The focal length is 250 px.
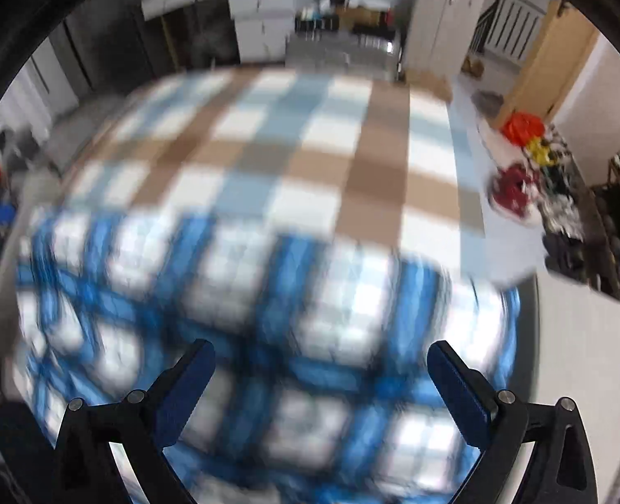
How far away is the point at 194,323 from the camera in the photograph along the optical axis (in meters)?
0.216

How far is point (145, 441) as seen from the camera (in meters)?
0.042

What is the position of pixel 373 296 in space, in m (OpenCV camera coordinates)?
(0.056, 0.039, 0.218)

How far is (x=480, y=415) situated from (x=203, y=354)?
103 millimetres

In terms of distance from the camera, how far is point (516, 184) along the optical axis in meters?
0.766

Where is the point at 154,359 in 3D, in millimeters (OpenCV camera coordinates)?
(-154, 102, 199)

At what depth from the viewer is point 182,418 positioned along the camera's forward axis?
0.066 meters

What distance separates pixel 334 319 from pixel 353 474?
0.148 meters

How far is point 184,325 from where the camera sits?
8.47 inches

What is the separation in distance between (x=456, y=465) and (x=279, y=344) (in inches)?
8.34

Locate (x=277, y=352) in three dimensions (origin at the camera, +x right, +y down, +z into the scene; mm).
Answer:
(-29, 86, 207)

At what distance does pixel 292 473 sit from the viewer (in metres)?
0.157

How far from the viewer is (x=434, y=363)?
9.2 cm

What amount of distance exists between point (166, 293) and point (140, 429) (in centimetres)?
20.9

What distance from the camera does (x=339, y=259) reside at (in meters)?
0.234

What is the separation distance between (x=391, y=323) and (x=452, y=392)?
0.139 meters

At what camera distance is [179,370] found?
74 mm

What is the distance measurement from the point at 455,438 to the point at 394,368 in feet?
0.331
